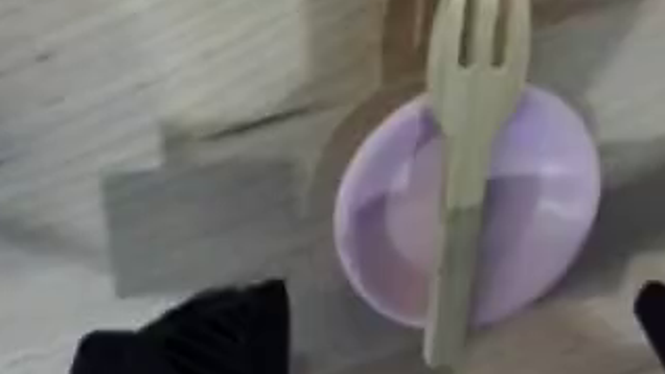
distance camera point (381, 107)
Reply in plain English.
I'd say 21.5 cm.
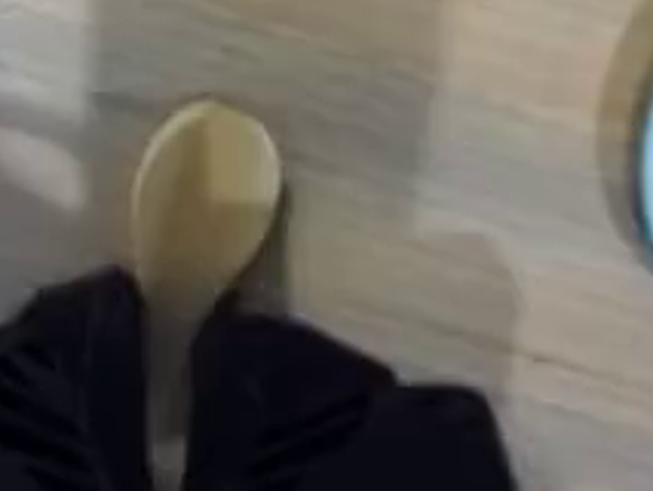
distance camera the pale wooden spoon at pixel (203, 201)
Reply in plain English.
I'd say 19.7 cm.
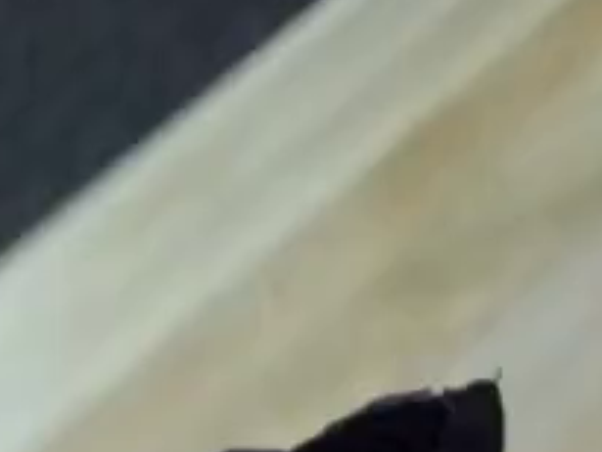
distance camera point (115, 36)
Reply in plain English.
I'd say 172.1 cm.
